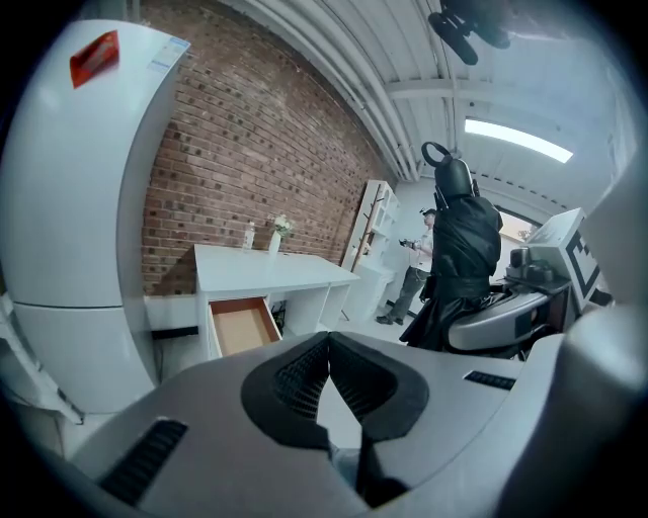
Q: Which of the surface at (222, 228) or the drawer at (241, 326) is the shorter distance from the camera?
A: the drawer at (241, 326)
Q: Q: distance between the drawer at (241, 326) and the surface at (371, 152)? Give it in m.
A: 2.47 m
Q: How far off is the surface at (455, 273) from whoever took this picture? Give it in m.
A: 0.11 m
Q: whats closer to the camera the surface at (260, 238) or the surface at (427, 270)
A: the surface at (260, 238)
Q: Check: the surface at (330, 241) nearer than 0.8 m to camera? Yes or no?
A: no
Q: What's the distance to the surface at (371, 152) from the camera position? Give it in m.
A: 1.88 m
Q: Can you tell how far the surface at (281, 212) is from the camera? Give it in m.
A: 1.27 m
